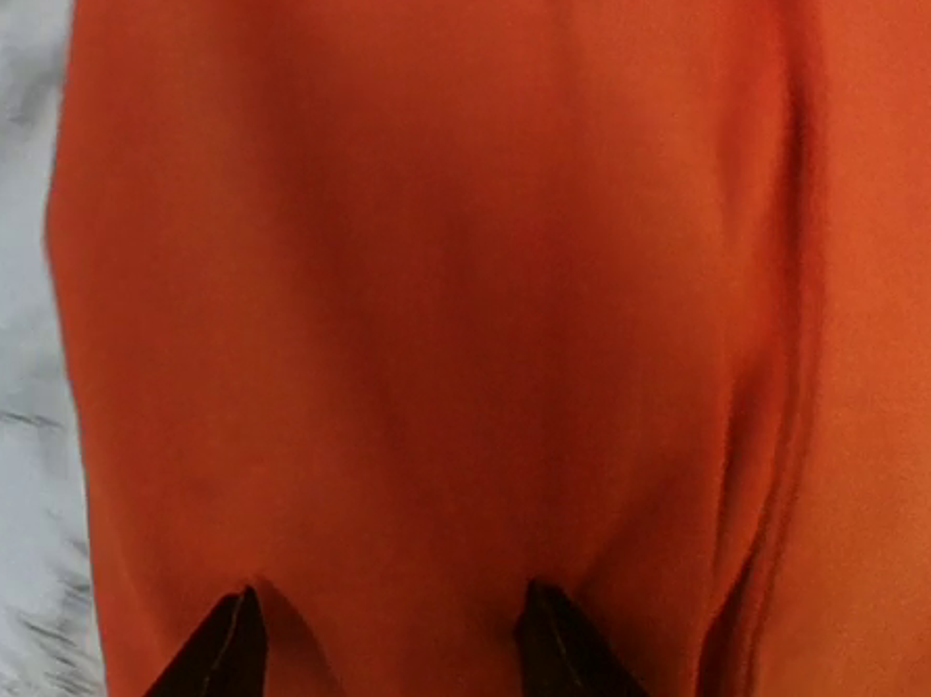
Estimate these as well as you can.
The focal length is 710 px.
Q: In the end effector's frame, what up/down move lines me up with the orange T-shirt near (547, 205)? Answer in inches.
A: 2.3 up
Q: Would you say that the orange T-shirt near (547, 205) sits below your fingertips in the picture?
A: no
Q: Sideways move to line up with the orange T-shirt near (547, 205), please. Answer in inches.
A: 0.7 to the right
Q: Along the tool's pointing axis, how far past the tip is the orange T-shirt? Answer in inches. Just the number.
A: 0.7
